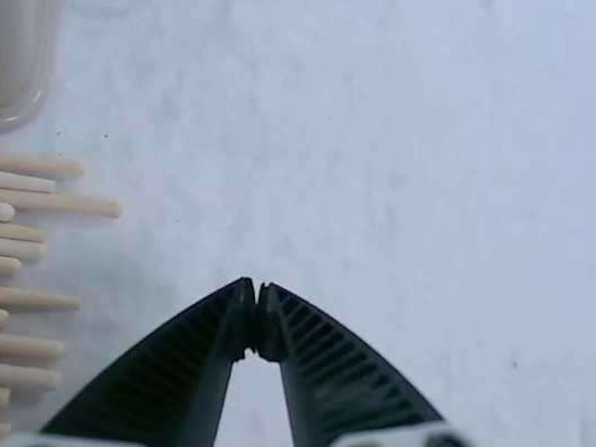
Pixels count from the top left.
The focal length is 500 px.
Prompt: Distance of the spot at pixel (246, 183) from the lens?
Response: 18.9 centimeters or so.

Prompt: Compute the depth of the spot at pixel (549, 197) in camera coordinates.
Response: Close to 24.3 centimeters.

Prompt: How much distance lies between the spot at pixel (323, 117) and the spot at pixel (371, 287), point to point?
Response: Close to 7.4 centimeters.

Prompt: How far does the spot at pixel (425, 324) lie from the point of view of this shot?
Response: It's 19.4 centimeters away.

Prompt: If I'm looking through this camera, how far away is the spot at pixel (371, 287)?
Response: I'd say 19.2 centimeters.

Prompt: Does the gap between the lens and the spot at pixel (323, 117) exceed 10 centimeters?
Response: Yes

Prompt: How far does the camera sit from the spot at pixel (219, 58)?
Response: 20.5 centimeters from the camera.

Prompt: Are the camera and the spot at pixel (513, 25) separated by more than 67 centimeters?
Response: No

